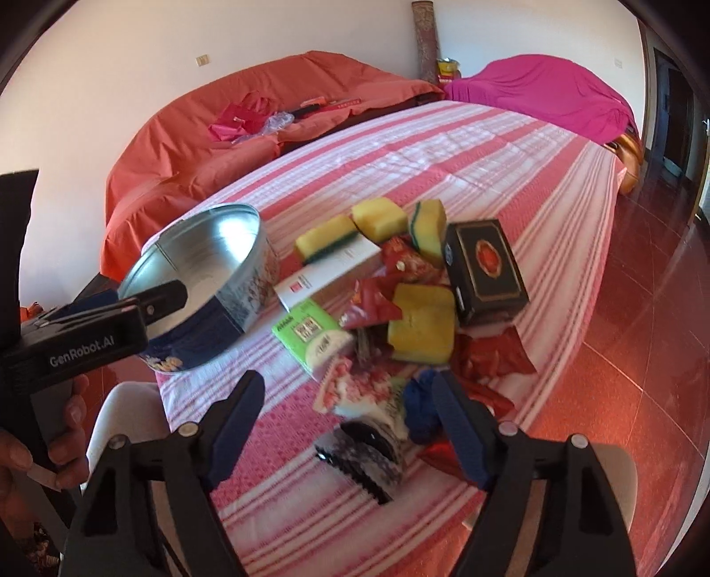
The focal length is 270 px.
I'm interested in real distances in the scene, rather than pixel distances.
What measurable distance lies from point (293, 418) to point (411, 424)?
0.102 meters

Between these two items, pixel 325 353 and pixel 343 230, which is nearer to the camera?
pixel 325 353

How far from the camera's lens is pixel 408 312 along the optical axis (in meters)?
0.229

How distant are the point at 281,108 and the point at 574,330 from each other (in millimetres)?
1870

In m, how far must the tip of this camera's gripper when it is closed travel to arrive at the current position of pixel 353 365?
0.096

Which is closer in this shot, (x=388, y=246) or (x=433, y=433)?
(x=433, y=433)

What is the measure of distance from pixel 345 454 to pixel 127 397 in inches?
11.58

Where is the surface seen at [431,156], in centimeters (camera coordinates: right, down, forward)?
(17.7, -31.3, 49.4)

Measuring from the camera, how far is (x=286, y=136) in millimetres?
1065

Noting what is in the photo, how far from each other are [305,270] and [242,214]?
0.172 m

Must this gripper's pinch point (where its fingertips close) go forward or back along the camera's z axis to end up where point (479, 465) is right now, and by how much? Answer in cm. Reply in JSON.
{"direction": "back", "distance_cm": 6.6}

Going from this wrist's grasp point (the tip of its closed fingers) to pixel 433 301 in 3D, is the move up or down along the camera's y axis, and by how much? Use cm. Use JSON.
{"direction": "up", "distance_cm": 3.9}

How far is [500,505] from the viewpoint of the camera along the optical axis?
0.142 feet

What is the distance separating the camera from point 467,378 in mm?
199

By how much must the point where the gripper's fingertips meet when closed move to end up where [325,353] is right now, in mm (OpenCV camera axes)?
(-20, 4, 96)

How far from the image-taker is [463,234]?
0.224 metres

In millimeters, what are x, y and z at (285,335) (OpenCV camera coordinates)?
(-57, 29, 246)

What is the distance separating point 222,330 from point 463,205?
367mm

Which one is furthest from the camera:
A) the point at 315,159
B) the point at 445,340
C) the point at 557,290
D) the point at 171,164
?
the point at 171,164

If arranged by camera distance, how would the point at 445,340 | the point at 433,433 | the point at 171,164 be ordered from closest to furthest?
the point at 433,433, the point at 445,340, the point at 171,164

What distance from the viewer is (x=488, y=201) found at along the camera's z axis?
36.0cm

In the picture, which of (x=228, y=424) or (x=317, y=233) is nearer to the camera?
(x=228, y=424)

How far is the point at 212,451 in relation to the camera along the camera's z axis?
65 mm

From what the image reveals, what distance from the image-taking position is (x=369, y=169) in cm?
49.4

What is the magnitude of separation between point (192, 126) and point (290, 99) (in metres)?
0.661

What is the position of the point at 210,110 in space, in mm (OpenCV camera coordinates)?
(-836, -1183, 1187)

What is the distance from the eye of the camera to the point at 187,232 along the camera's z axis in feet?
1.322
